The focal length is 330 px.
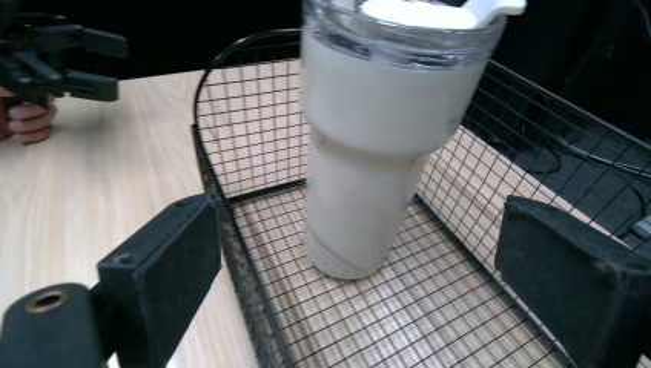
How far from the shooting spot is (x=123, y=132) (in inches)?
15.97

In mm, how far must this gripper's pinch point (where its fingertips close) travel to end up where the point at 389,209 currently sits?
110

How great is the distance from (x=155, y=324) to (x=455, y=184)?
0.38 m

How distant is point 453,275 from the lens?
0.989 ft

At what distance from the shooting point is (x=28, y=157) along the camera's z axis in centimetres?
35.7

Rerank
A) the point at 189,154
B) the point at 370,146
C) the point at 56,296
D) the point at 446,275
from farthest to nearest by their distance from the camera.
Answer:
the point at 189,154
the point at 446,275
the point at 370,146
the point at 56,296

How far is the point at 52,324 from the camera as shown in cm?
5.1

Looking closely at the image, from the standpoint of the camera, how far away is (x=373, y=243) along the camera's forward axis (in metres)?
0.24

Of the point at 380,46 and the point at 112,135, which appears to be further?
the point at 112,135

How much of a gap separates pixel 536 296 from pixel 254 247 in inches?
9.84

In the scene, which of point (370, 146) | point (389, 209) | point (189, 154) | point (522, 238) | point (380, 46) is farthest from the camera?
point (189, 154)

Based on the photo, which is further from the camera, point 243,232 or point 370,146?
point 243,232

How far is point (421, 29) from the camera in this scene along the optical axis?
13.4 centimetres

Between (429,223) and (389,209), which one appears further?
(429,223)

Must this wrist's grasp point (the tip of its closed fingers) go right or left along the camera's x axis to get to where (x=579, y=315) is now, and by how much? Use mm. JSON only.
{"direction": "right", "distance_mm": 42}

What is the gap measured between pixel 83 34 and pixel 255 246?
311 millimetres

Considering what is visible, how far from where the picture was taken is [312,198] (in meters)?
0.24

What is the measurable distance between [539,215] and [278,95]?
47.2cm

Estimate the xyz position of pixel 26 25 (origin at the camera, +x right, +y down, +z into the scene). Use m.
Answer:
(-0.295, -0.157, 0.329)

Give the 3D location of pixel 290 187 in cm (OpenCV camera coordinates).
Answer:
(-3.7, 0.4, 36.2)

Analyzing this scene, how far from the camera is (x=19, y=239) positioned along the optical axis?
0.28 metres

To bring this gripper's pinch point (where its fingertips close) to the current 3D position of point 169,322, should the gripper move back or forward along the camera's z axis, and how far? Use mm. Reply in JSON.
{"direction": "back", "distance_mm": 42}

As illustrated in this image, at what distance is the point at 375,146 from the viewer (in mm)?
171

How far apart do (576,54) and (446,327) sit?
154.6cm

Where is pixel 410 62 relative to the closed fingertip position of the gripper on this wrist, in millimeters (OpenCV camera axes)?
(28, -58, 29)

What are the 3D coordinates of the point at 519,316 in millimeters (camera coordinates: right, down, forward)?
(163, 112, 278)

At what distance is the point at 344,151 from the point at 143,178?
263 mm
